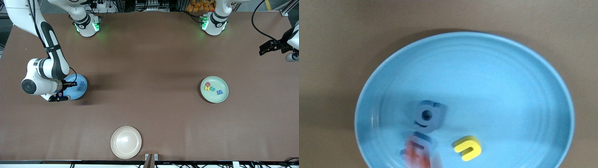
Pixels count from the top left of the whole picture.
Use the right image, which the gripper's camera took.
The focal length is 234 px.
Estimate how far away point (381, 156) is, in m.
0.241
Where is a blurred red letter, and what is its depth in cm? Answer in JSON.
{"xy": [419, 154], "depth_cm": 23.8}
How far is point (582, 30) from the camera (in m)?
0.185
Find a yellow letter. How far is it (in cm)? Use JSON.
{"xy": [467, 147], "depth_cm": 23.9}
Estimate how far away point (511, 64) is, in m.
0.190
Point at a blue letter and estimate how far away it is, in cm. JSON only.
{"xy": [427, 114], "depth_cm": 22.5}
